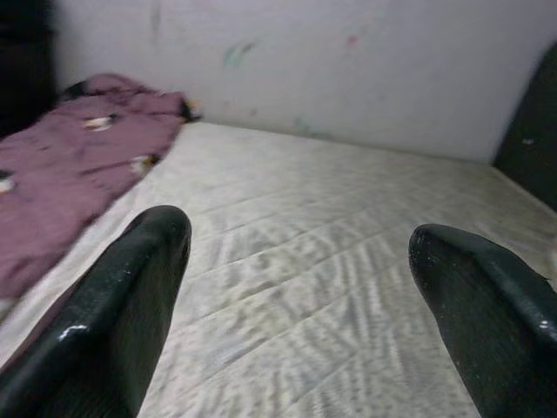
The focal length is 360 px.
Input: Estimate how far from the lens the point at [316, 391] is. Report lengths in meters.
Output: 0.47
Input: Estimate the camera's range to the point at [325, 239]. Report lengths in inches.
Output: 31
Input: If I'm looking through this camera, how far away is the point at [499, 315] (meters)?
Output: 0.06
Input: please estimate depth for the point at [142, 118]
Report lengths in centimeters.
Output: 120
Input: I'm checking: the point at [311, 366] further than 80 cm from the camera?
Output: No.
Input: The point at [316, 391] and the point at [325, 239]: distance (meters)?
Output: 0.37
